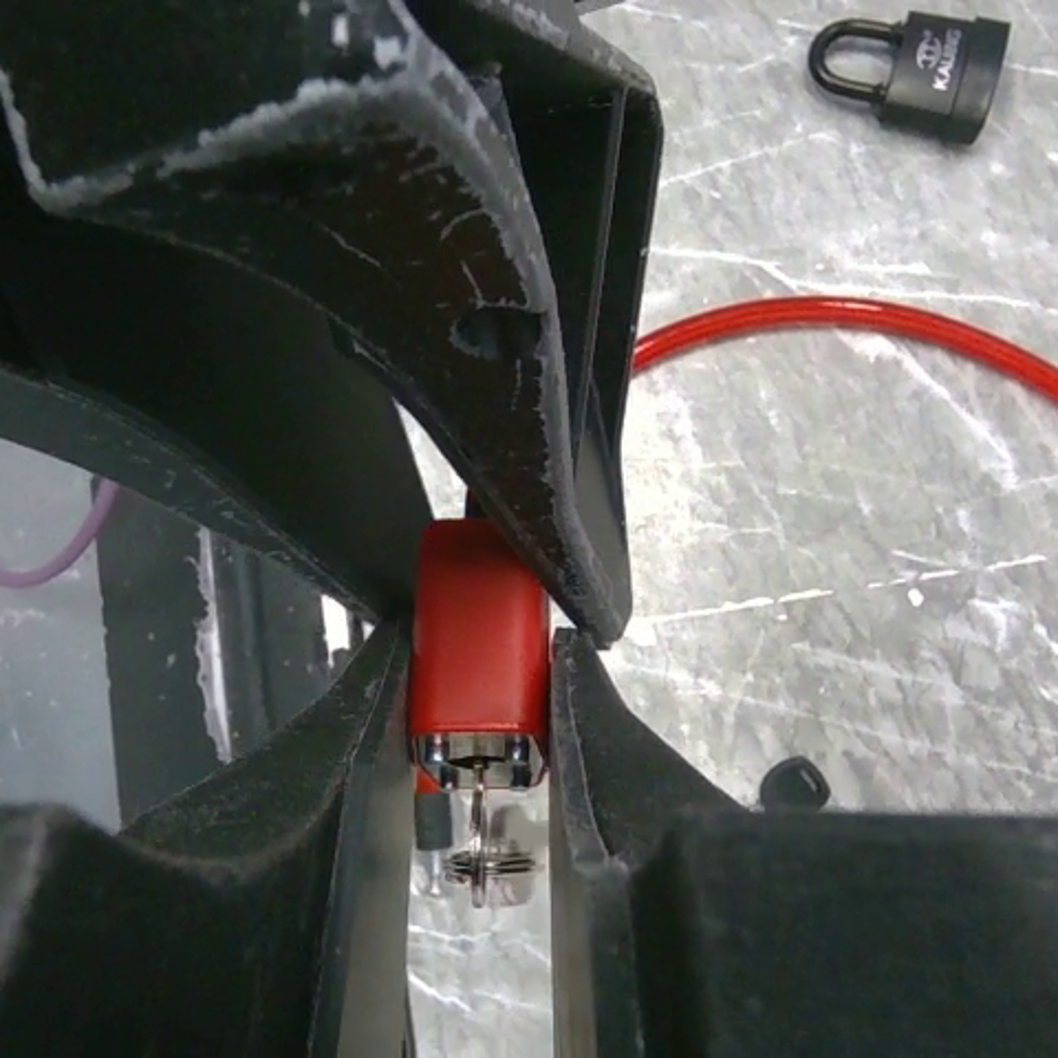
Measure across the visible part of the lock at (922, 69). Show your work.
Actual span ~ 8.8 cm
Edges: (811, 45), (994, 86)
Span in the image = sqrt((994 - 811)**2 + (86 - 45)**2) = 188 px
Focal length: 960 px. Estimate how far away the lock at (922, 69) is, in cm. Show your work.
Distance from the camera = focal length * actual span / span in the image = 960 * 8.8 / 188 = 44.9 cm
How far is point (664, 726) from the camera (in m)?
0.435
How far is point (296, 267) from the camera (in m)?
0.071
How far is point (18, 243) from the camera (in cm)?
8.1
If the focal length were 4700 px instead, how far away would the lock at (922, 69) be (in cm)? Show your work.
Distance from the camera = focal length * actual span / span in the image = 4700 * 8.8 / 188 = 220.0 cm
